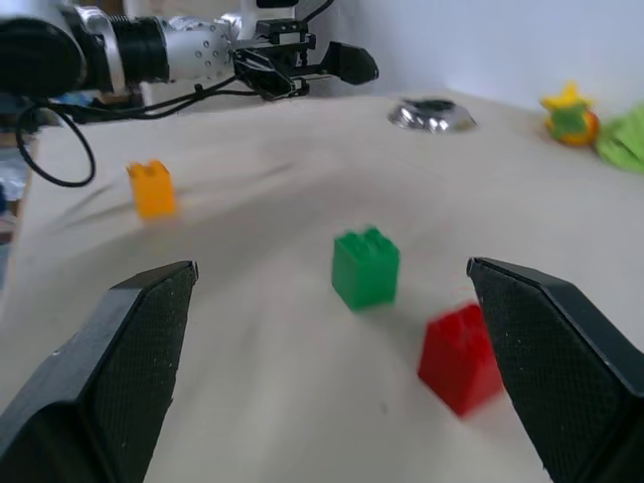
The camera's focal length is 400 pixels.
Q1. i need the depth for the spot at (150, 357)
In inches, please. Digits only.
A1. 2.9

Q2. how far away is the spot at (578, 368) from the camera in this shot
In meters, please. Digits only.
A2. 0.064

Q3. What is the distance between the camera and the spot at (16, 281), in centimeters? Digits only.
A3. 28.9

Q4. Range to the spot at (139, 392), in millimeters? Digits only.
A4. 68

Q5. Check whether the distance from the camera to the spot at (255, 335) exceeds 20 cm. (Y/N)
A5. Y.

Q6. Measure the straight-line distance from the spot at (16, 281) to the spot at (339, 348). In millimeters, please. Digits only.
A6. 245

